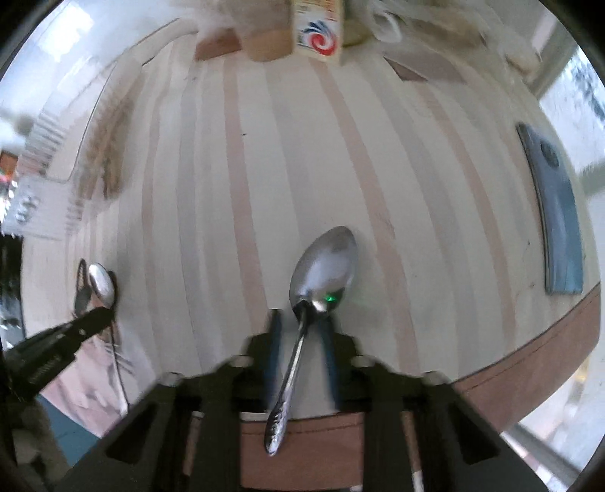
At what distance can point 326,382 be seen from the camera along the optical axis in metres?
0.12

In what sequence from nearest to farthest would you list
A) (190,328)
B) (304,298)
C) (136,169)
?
(304,298) → (190,328) → (136,169)

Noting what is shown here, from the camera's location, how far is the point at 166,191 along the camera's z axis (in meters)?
0.15

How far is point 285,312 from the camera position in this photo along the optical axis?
0.13 meters

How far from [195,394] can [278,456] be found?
107 mm

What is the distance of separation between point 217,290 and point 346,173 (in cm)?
10.7

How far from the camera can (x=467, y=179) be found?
0.406ft

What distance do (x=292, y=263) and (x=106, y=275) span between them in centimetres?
16.6

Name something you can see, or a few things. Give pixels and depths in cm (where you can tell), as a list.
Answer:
- striped table (264, 170): 14.4 cm
- blue phone (556, 211)
- oval spoon (325, 265): 11.7 cm

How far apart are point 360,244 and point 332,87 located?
12.6cm

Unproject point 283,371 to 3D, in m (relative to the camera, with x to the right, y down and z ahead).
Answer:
(-0.011, 0.067, 0.125)

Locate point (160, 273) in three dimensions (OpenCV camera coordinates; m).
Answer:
(-0.103, 0.012, 0.147)

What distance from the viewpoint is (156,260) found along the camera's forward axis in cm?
14.9

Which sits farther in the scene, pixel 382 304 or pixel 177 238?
pixel 177 238

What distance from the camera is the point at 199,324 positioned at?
13.8 centimetres

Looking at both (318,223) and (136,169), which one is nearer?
(318,223)

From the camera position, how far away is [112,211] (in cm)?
16.5

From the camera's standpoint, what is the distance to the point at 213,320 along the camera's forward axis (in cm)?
13.7
